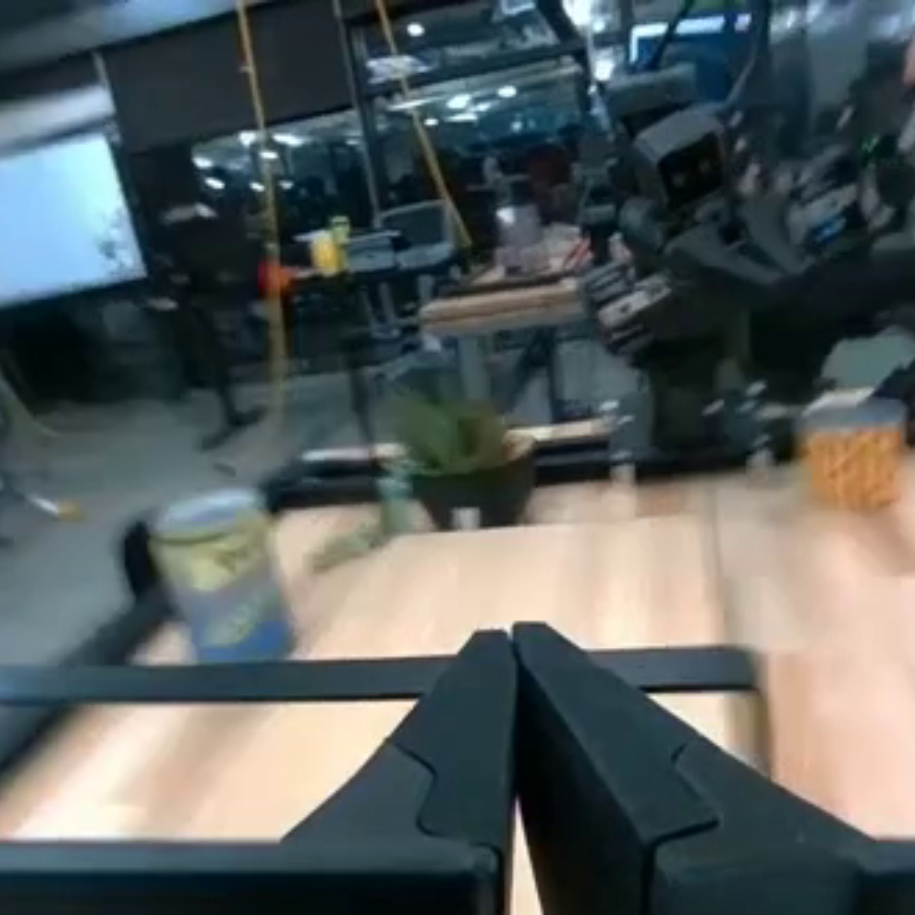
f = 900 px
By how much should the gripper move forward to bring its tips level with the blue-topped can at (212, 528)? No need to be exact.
roughly 16 inches
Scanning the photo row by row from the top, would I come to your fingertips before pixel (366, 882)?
yes
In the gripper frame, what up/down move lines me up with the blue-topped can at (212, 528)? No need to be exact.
5 inches down
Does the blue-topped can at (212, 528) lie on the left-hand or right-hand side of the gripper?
left
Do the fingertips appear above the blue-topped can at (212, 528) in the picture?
no
